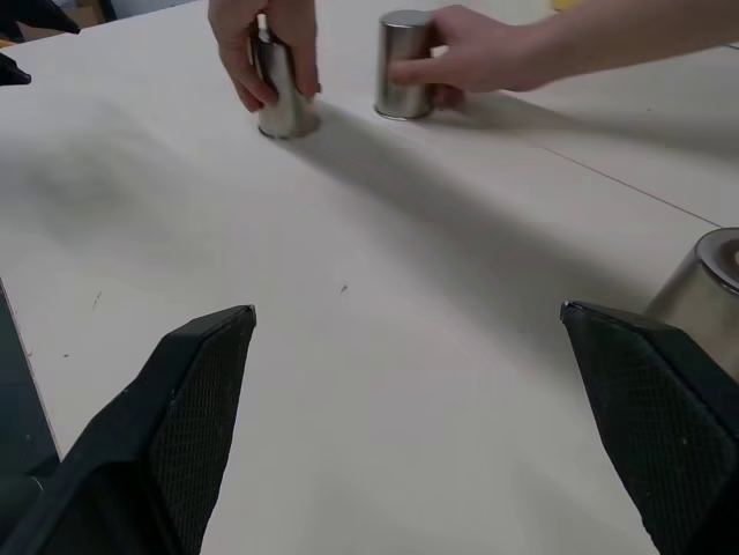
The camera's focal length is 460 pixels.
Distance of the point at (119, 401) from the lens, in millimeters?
64 mm
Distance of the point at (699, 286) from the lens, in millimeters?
198 mm
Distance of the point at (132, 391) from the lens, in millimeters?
66 mm
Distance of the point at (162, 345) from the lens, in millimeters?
76 mm
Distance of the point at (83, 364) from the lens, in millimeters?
259 mm
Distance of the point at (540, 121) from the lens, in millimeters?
430 mm
